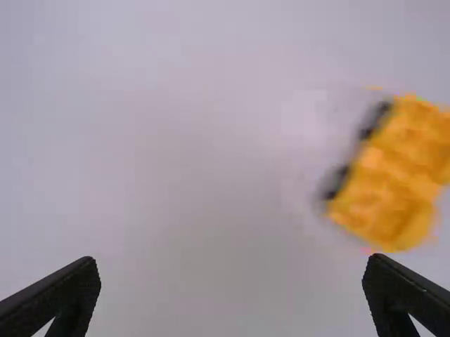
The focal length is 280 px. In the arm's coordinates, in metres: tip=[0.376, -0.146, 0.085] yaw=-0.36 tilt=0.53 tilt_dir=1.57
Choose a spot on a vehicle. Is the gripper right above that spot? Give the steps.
Vehicle: pixel (387, 186)
Spot straight below the gripper: (262, 221)
Offset right in the picture ≈ 0.081 m
Offset up in the picture ≈ 0.026 m
Picture right, in the arm's axes = (cos(yaw), sin(yaw)) = (cos(-0.36), sin(-0.36)) = (0.936, -0.352)
Picture up, in the arm's axes = (-sin(yaw), cos(yaw)) = (0.352, 0.936)
Move = offset right × picture right + offset up × picture up = 0.081 × (0.936, -0.352) + 0.026 × (0.352, 0.936) = (0.085, -0.004) m
Goal = tip + move = (0.376, -0.146) + (0.085, -0.004) = (0.461, -0.150) m
Distance to move = √(0.085² + (-0.004)²) = 0.085 m
Lined up (within 0.02 m)? 0.085 ≥ 0.02, so no
